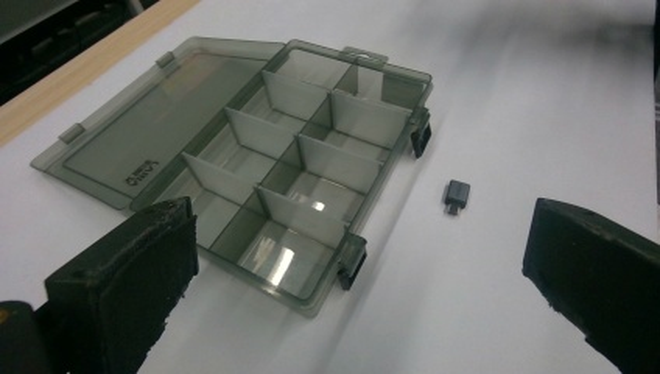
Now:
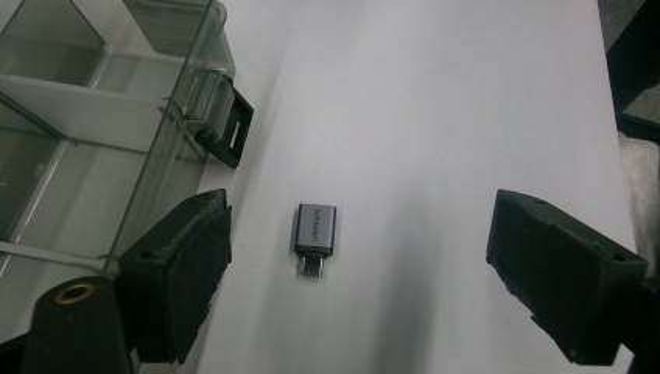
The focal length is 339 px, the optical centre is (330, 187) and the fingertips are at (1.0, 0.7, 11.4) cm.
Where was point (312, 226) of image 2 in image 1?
[457, 189]
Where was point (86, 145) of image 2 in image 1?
[342, 135]
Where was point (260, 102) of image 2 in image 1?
[434, 131]
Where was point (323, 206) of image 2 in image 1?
[463, 183]
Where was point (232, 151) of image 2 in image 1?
[420, 149]
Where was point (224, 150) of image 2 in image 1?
[419, 146]
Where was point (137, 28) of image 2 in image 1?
[379, 88]
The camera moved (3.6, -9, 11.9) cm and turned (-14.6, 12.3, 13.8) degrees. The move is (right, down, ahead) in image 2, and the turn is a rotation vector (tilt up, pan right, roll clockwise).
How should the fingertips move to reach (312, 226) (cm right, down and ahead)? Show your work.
In image 1: (457, 189)
Lens distortion: small
Corrected for the turn = (457, 189) rotated by (14.6, -12.3, -13.8) degrees = (369, 82)
Parallax in y = 82 - 226 = -144 px
Pixels from centre = 82 - 187 = -105 px
Depth = (focal length * move down - pixels from centre * move ahead) / parallax = (339 * (-9) - (-105) * 11.9) / (-144) = (-3051 - (-1249.5)) / (-144) = -1801.5 / (-144) = 12.5 cm
Right of the camera = (x - centre x) * depth / focal length = (312 - 330) * 12.5 / 339 = -0.7 cm
Down from the camera = (y - centre y) * depth / focal length = (226 - 187) * 12.5 / 339 = 1.4 cm
Offset = (right, down, depth) - fingertips = (-0.7, 1.4, 12.5) - (1.0, 0.7, 11.4) = (-1.7, 0.7, 1.1) cm
Is that point where the fingertips would close? maybe
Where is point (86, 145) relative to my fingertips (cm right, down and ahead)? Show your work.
In image 1: (342, 135)
Lens distortion: small
Corrected for the turn = (342, 135) rotated by (14.6, -12.3, -13.8) degrees = (242, 47)
Parallax in x = 242 - 86 = 156 px
Pixels from centre = 242 - 330 = -88 px
Depth = (focal length * move right - pixels from centre * move ahead) / parallax = (339 * 3.6 - (-88) * 11.9) / 156 = (1220.4 - (-1047.2)) / 156 = 2267.6 / 156 = 14.5 cm
Right of the camera = (x - centre x) * depth / focal length = (86 - 330) * 14.5 / 339 = -10.4 cm
Down from the camera = (y - centre y) * depth / focal length = (145 - 187) * 14.5 / 339 = -1.8 cm
Offset = (right, down, depth) - fingertips = (-10.4, -1.8, 14.5) - (1.0, 0.7, 11.4) = (-11.4, -2.5, 3.1) cm
Is that point where the fingertips would close? no
